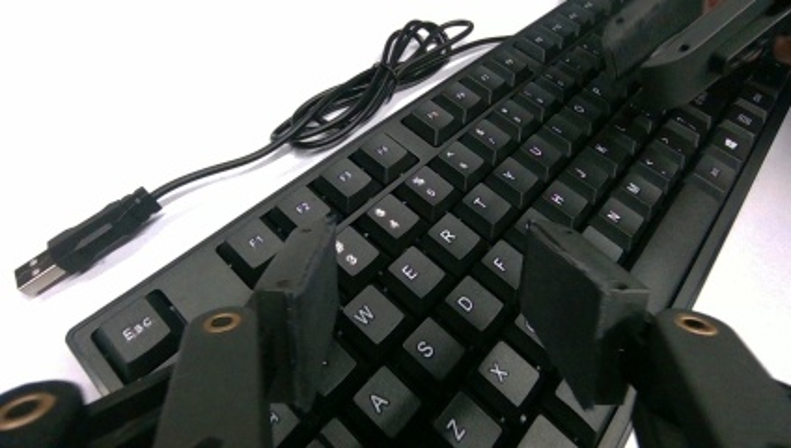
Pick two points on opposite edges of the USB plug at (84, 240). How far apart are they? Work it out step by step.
True size: about 1.3 cm
Opposite edges: (75, 226), (97, 258)
Size in pixels = sqrt((97 - 75)^2 + (258 - 226)^2) = 39 px
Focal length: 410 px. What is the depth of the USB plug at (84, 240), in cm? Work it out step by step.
Depth = focal length * true size / size in pixels = 410 * 1.3 / 39 = 13.7 cm
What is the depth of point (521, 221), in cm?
14.1
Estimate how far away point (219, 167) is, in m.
0.155
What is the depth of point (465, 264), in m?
0.132
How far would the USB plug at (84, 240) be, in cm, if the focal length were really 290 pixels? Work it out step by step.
Depth = focal length * true size / size in pixels = 290 * 1.3 / 39 = 9.7 cm
